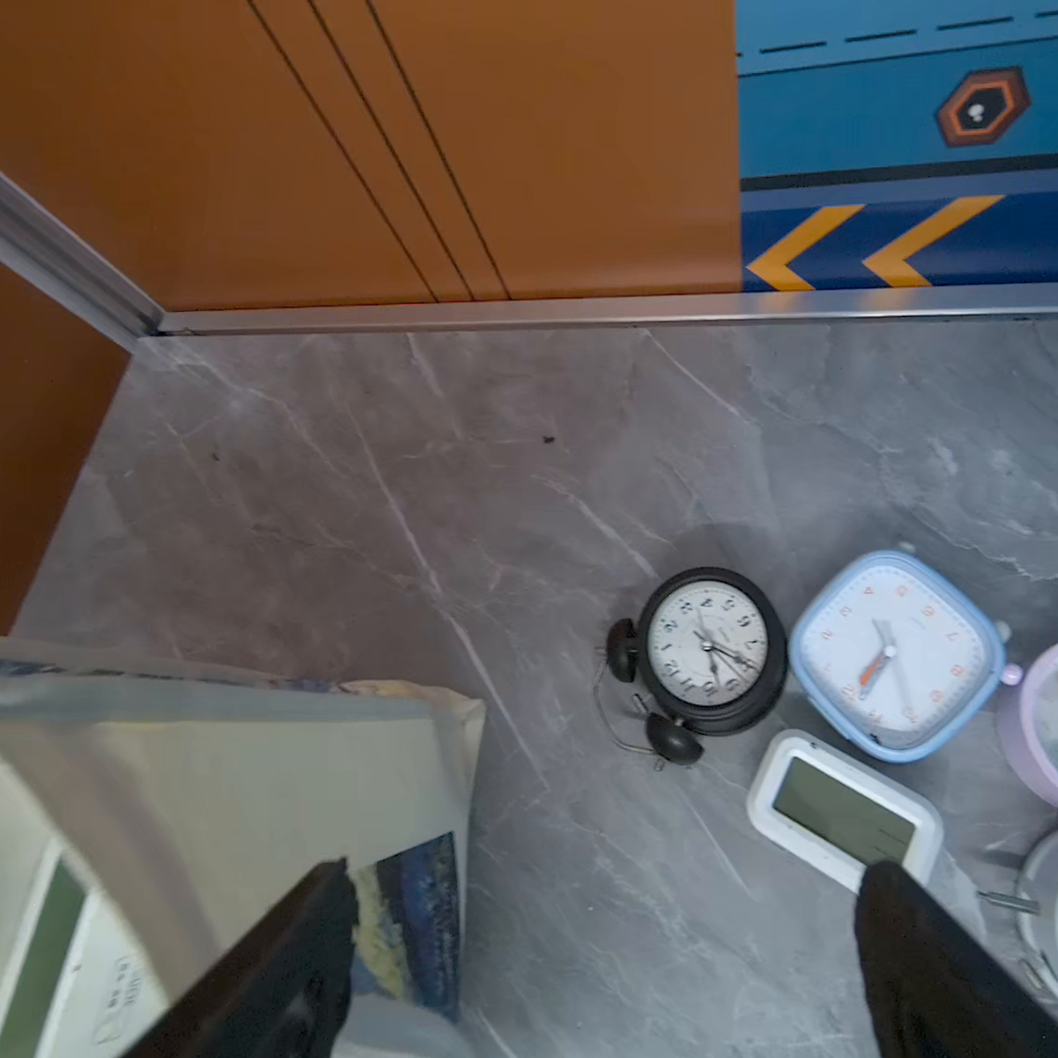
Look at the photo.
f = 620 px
> Is the white digital alarm clock located at [849, 819] over 0.08 meters across? (Y/N)
N.
> Image-space vertical direction needed to move the white digital alarm clock located at [849, 819] onto the black alarm clock located at [701, 645]: up or down?
Up.
